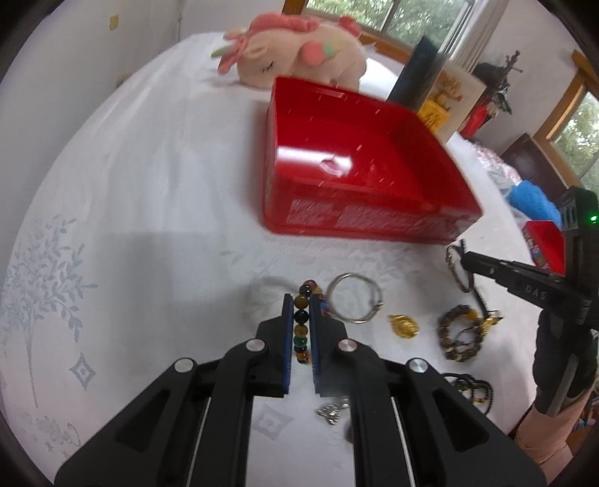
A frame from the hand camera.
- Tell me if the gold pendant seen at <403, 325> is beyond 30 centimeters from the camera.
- no
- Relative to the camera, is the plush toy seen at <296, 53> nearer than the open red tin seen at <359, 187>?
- no
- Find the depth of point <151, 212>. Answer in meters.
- 0.190 meters
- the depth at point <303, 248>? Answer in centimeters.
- 20.8 centimeters
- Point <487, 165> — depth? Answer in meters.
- 1.459 meters
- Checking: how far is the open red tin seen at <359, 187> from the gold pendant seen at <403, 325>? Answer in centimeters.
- 12.8 centimeters
